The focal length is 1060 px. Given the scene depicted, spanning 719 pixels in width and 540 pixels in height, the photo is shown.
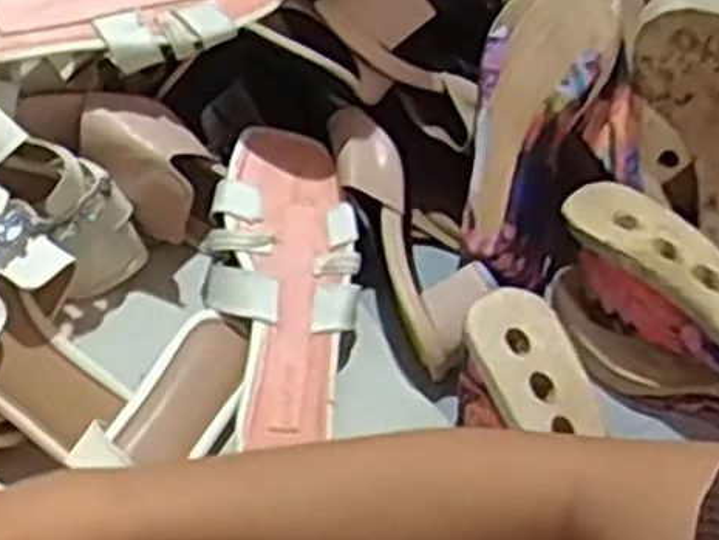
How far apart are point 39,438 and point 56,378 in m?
0.035

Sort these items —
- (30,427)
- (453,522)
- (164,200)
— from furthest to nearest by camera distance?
(164,200) → (30,427) → (453,522)

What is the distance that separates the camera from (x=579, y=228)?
2.223 feet

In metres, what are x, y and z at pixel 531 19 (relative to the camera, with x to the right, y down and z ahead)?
(0.113, -0.165, 0.695)

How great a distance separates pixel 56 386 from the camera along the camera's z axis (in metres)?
0.616

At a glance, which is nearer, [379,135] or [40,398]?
[40,398]

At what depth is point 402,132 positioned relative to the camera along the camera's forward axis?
744mm

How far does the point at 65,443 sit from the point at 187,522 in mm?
249

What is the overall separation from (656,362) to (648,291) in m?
0.059

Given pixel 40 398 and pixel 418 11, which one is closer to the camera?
pixel 40 398

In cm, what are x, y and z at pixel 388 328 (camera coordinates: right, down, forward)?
(1.9, 3.9, 72.9)

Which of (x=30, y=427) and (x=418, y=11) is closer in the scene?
(x=30, y=427)

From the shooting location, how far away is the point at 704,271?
66.6 cm

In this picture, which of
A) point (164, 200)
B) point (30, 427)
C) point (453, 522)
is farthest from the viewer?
point (164, 200)

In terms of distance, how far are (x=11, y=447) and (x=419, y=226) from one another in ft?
1.083

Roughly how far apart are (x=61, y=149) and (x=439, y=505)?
353mm

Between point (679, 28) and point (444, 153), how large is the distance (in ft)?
0.602

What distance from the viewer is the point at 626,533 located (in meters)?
0.360

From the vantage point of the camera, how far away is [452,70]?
0.766 metres

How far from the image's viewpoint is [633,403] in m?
0.713

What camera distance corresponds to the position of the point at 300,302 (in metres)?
0.678

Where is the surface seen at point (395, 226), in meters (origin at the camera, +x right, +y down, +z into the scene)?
(0.023, -0.029, 0.710)

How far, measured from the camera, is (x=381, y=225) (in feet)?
2.328
